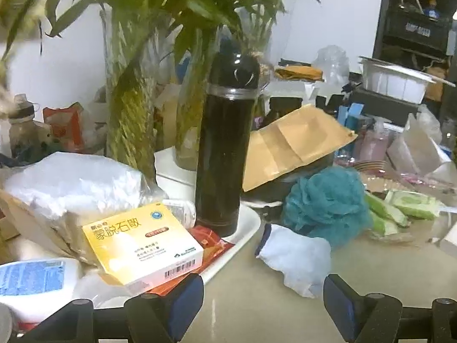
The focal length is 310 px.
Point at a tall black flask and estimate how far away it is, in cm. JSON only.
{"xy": [235, 72], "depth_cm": 33.5}
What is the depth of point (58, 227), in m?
0.292
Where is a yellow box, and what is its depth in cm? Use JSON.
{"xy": [143, 246], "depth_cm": 32.2}
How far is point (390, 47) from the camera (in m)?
1.240
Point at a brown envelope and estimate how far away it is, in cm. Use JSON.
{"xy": [305, 135], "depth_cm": 51.5}
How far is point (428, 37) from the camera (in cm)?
110.3
